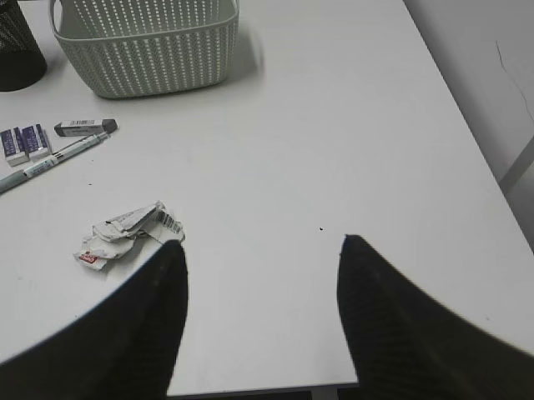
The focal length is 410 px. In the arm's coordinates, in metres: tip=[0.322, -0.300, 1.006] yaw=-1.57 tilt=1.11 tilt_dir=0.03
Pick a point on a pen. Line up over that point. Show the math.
Pen: at (22, 175)
Spot straight below the gripper: below the picture
Error right in the picture ≈ -0.249 m
Error up in the picture ≈ 0.218 m
Picture right, in the arm's axes = (cos(yaw), sin(yaw)) = (cos(-1.57), sin(-1.57)) = (0.001, -1.000)
Picture up, in the arm's axes = (-sin(yaw), cos(yaw)) = (1.000, 0.001)
Move = error right · picture right + error up · picture up = -0.249 · (0.001, -1.000) + 0.218 · (1.000, 0.001) = (0.218, 0.249) m
Goal = tip + move = (0.322, -0.300) + (0.218, 0.249) = (0.540, -0.051) m
Length of the move = √(0.218² + 0.249²) = 0.331 m
Lined up before moving (within 0.02 m)? 0.331 ≥ 0.02, so no
